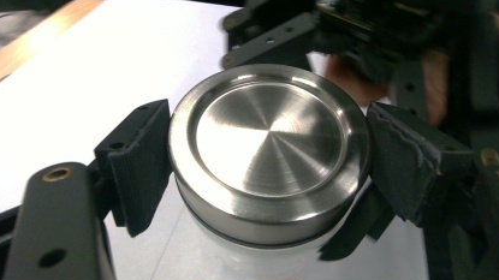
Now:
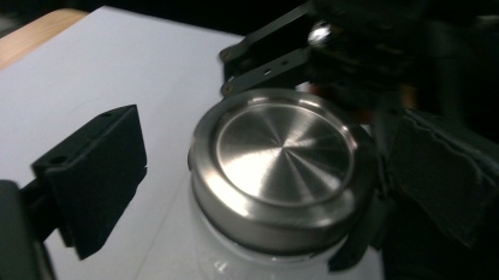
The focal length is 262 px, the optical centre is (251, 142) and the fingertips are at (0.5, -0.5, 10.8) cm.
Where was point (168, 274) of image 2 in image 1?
[191, 259]
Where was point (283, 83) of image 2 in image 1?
[292, 51]
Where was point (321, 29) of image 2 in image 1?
out of view
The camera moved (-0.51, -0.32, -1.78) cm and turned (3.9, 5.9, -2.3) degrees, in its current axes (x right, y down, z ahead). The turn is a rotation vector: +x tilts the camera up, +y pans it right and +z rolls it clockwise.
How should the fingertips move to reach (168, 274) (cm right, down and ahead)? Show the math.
Same point in image 1: (191, 259)
Lens distortion: small
Without the rotation = (191, 259) rotated by (-3.9, -5.9, 2.3) degrees = (154, 282)
Parallax in x = 154 - 168 = -14 px
Pixels from centre = 154 - 251 = -97 px
Depth = (focal length · move right - pixels from centre · move ahead) / parallax = (262 · (-0.51) - (-97) · (-1.78)) / (-14) = (-133.62 - 172.66) / (-14) = -306.28 / (-14) = 21.9 cm
Right of the camera ≈ -7.0 cm
Down from the camera ≈ 11.2 cm
From the fingertips = (right, down, depth) - fingertips = (-7.0, 11.2, 21.9) - (0.5, -0.5, 10.8) = (-7.5, 11.7, 11.1) cm
Between the fingers? no
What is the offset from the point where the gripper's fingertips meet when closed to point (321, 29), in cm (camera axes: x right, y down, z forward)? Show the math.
Same point in image 1: out of view, so can't triangulate
Depth ≈ 13.0 cm
Right of the camera = (x - centre x) · depth / focal length = (321 - 251) · 13.0 / 262 = 3.5 cm
Down from the camera = (y - centre y) · depth / focal length = (29 - 142) · 13.0 / 262 = -5.6 cm
From the fingertips = (right, down, depth) - fingertips = (3.5, -5.6, 13.0) - (0.5, -0.5, 10.8) = (3.0, -5.1, 2.2) cm
Between the fingers? no
